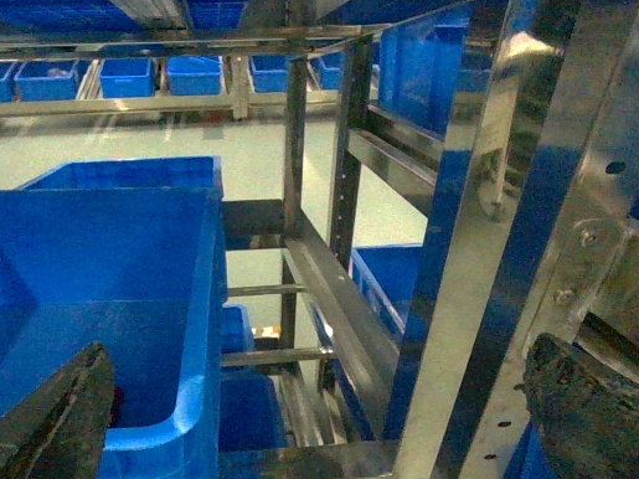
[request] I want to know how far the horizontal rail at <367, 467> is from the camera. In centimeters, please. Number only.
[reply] 48.0
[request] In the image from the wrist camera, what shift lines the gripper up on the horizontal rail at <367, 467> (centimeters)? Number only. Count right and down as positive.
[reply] [+9.2, +32.1]
